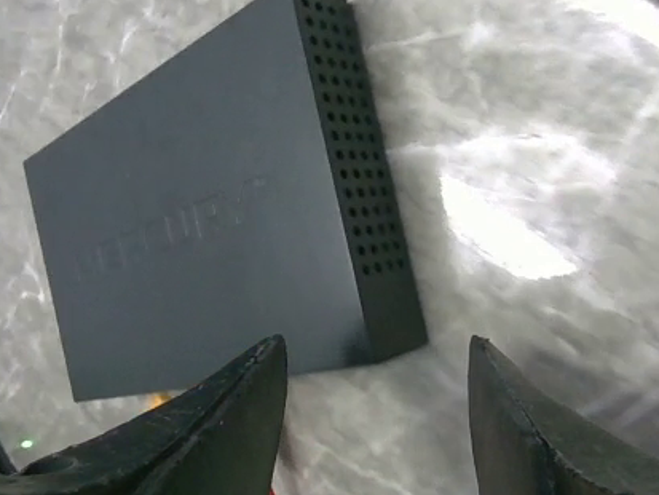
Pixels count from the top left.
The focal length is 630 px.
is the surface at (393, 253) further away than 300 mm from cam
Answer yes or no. No.
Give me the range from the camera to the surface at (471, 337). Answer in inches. 5.8 in.
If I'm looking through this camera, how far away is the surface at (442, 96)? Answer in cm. 16.3 cm.
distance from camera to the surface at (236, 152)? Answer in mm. 180 mm.
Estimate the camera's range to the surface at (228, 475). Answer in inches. 4.0 in.
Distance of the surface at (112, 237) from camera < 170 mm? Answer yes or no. No.
